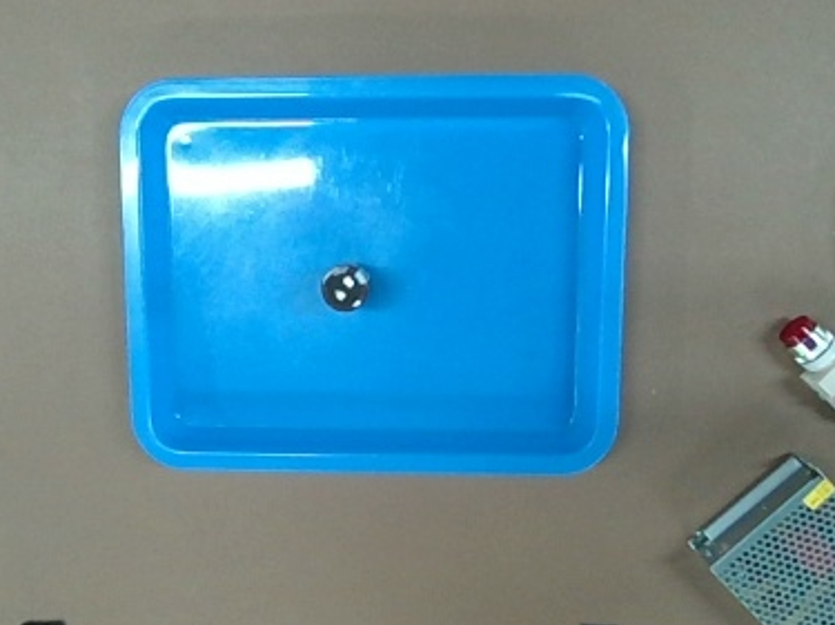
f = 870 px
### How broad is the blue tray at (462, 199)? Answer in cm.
33.3 cm

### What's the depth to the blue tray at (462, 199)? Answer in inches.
23.4 in

